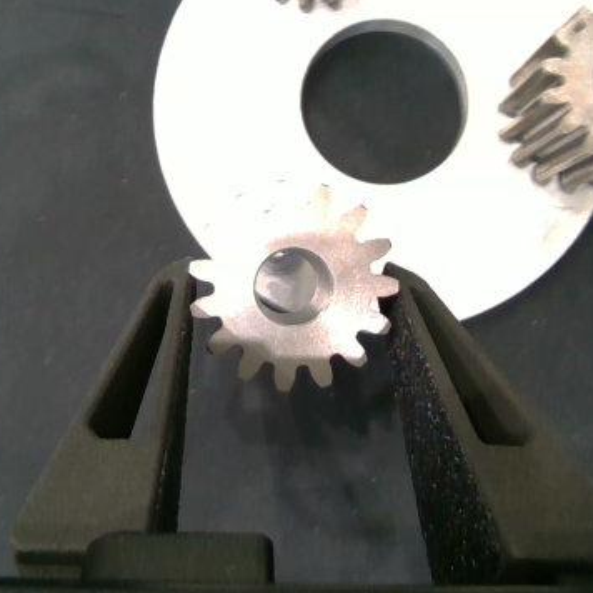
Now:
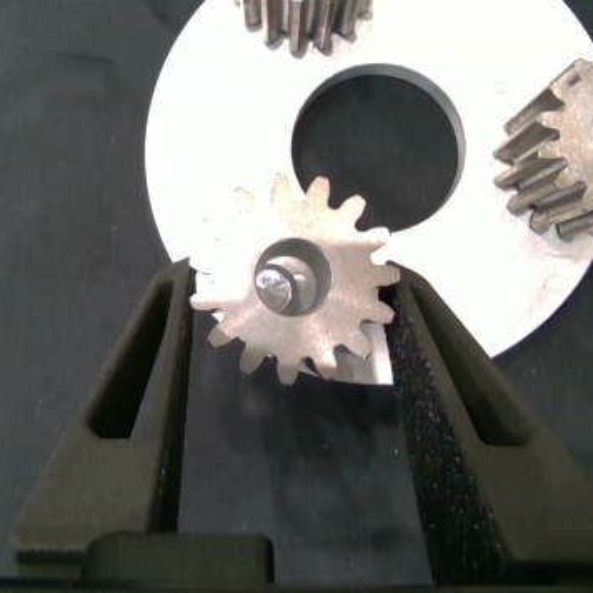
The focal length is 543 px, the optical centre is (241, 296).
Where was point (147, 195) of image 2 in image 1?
[156, 150]
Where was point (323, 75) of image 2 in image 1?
[331, 31]
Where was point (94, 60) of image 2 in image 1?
[104, 16]
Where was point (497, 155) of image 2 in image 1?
[501, 109]
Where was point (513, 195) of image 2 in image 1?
[516, 148]
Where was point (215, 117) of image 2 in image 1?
[224, 71]
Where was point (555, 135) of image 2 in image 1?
[559, 81]
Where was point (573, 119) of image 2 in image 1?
[577, 65]
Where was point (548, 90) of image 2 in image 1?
[554, 37]
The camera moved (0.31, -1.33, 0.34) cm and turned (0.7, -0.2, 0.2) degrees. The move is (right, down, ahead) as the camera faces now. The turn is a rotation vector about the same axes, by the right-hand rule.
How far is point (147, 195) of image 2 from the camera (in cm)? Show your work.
In image 1: (156, 150)
Lens distortion: small
Corrected for the turn = (156, 150) rotated by (-0.7, 0.2, -0.2) degrees = (158, 157)
Parallax in y = 157 - 195 = -38 px
Pixels from centre = 157 - 296 = -139 px
Depth = (focal length * move down - pixels from centre * move ahead) / parallax = (543 * (-1.33) - (-139) * 0.34) / (-38) = (-722.19 - (-47.26)) / (-38) = -674.93 / (-38) = 17.8 cm
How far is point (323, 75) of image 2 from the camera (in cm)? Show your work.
In image 1: (331, 31)
Lens distortion: small
Corrected for the turn = (331, 31) rotated by (-0.7, 0.2, -0.2) degrees = (332, 39)
Parallax in y = 39 - 75 = -36 px
Pixels from centre = 39 - 296 = -257 px
Depth = (focal length * move down - pixels from centre * move ahead) / parallax = (543 * (-1.33) - (-257) * 0.34) / (-36) = (-722.19 - (-87.38)) / (-36) = -634.81 / (-36) = 17.6 cm
